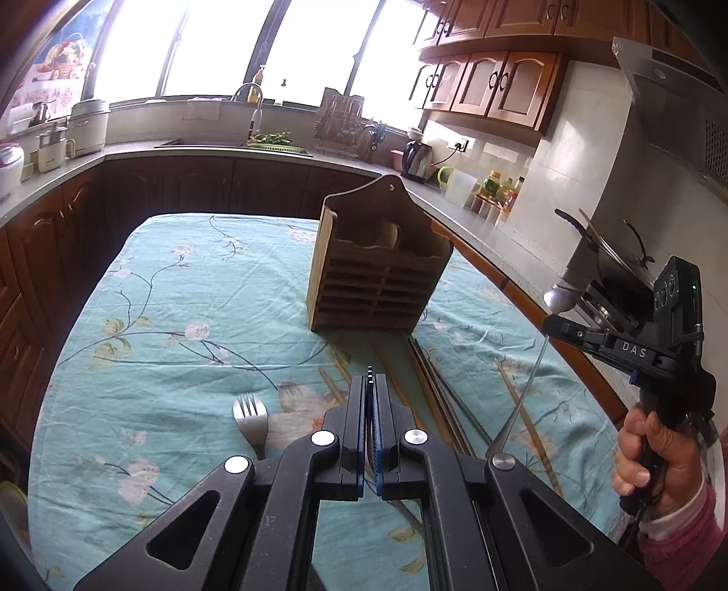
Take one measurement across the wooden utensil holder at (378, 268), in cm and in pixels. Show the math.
Real span ≈ 19.4 cm
Edges: (371, 329), (395, 175)
Span in the image = √((395 − 371)² + (329 − 175)²) = 156 px
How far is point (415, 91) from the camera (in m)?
1.455
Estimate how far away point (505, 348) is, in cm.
42.6
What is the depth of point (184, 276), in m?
0.331
